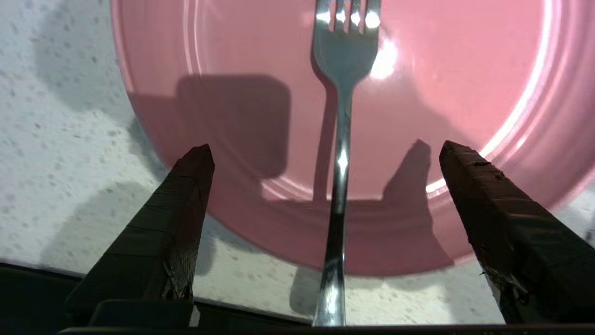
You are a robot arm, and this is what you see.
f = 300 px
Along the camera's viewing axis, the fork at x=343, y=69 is 12.1cm out.
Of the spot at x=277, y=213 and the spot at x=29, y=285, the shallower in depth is the spot at x=277, y=213.
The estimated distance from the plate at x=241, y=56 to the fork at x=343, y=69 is 4.2cm.
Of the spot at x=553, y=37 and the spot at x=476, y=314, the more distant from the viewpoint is the spot at x=476, y=314.
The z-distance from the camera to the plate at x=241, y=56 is 12.6cm.
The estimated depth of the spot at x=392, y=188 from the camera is 14.1cm.
